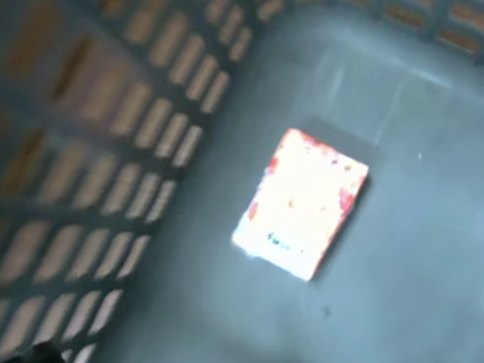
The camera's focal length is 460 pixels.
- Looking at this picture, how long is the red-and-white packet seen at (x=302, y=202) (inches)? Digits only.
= 2.8
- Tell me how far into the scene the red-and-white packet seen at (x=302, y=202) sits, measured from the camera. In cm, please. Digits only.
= 24.4
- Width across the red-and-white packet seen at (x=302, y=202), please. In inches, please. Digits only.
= 2.0
